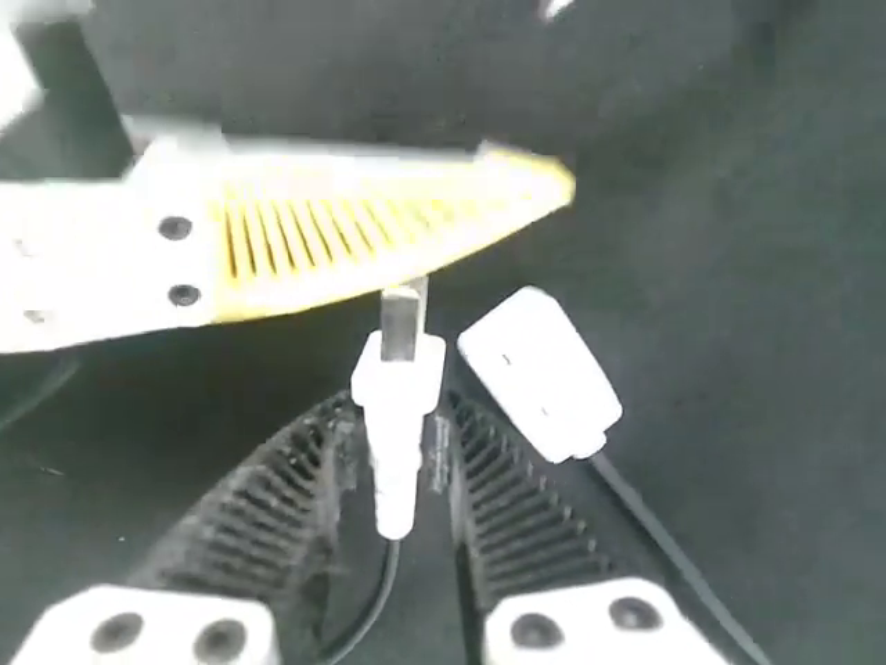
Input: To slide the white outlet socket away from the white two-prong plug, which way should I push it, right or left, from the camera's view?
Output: right
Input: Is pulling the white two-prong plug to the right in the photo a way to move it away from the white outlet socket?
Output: no
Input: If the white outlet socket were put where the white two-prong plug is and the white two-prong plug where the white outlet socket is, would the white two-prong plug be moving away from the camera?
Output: yes
